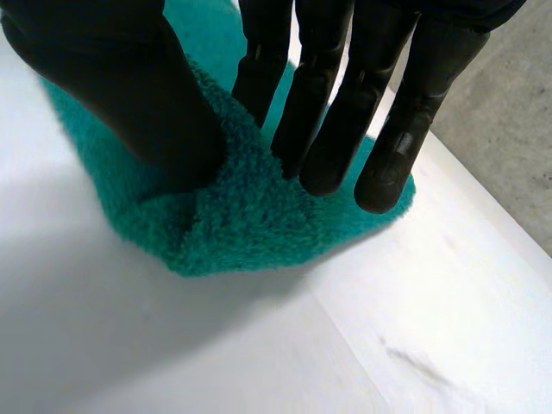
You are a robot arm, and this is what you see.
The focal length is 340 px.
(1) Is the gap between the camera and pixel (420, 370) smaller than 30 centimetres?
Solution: yes
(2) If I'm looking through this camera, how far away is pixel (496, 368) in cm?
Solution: 21.3 centimetres
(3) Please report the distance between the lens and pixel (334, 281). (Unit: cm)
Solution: 17.6 centimetres
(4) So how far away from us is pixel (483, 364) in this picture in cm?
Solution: 20.7 centimetres
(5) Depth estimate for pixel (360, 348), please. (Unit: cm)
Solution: 15.7 centimetres
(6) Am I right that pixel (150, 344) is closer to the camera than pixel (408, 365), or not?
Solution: yes
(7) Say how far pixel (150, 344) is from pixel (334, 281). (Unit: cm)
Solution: 9.9 centimetres
